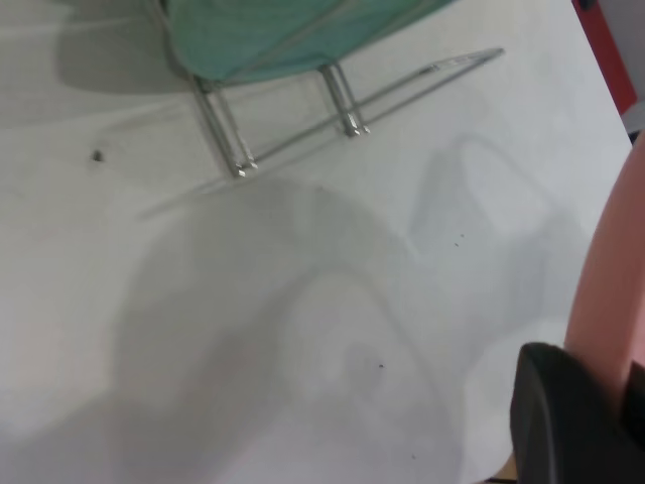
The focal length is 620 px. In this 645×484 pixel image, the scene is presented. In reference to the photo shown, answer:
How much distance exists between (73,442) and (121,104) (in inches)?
5.00

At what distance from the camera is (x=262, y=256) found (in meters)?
0.276

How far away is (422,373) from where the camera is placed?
1.096 ft

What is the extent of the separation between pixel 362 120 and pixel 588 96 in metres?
0.322

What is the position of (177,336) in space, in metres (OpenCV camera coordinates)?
(-0.059, 0.034, 0.241)

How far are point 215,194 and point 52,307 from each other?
0.270 ft

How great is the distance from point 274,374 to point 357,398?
0.051 metres

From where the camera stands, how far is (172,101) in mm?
261

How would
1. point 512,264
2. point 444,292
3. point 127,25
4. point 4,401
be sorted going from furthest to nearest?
point 512,264 > point 444,292 > point 127,25 > point 4,401

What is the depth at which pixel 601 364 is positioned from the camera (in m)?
0.105

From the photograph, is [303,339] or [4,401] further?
[303,339]

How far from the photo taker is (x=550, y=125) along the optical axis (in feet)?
1.651

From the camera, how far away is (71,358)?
0.213m

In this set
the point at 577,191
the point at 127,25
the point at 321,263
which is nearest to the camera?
the point at 127,25

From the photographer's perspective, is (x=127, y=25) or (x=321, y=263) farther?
(x=321, y=263)

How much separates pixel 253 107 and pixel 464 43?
210 mm

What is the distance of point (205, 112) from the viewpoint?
27.1 centimetres

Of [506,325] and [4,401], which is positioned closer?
[4,401]

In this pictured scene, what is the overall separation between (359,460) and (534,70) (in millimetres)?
360

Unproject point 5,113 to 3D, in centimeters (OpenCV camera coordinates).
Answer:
(-11.2, -4.7, 21.5)

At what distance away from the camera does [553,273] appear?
1.499 feet

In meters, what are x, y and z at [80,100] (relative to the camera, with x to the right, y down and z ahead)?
(-0.093, -0.056, 0.234)

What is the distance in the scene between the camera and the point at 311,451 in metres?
0.273
